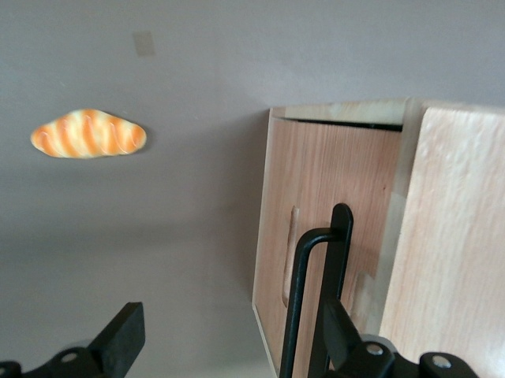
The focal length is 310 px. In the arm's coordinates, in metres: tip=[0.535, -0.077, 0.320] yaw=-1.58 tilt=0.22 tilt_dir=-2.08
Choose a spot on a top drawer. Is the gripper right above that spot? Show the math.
Top drawer: pixel (327, 190)
Going straight down, the gripper lands at: (205, 173)
Error right in the image ≈ 0.095 m
Error up in the image ≈ 0.027 m, after correcting for the viewing angle (in raw pixels, the point is below the landing spot)
Image right, in the arm's axes = (cos(yaw), sin(yaw)) = (cos(-1.58), sin(-1.58)) = (-0.009, -1.000)
Image up, in the arm's axes = (-sin(yaw), cos(yaw)) = (1.000, -0.009)
Move = error right · image right + error up · image up = 0.095 · (-0.009, -1.000) + 0.027 · (1.000, -0.009) = (0.026, -0.095) m
New position = tip + move = (0.535, -0.077) + (0.026, -0.095) = (0.561, -0.172) m
Distance to move = √(0.026² + (-0.095)²) = 0.098 m
Lined up (within 0.02 m)? 0.098 ≥ 0.02, so no
